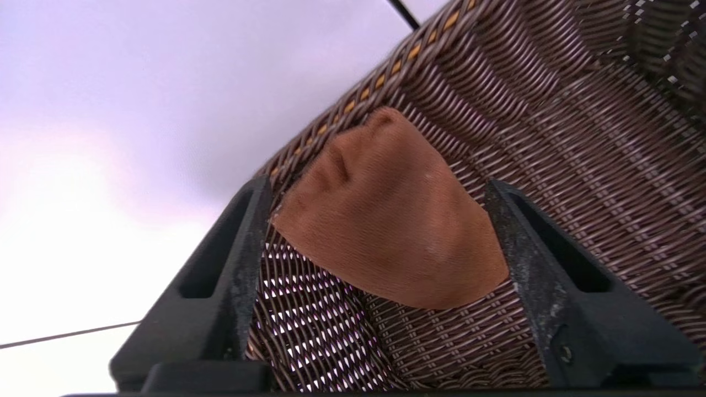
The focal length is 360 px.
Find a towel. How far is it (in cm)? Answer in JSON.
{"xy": [386, 232], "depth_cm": 16.0}
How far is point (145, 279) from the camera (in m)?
0.319
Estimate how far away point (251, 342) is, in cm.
21.2
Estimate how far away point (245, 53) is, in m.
0.180
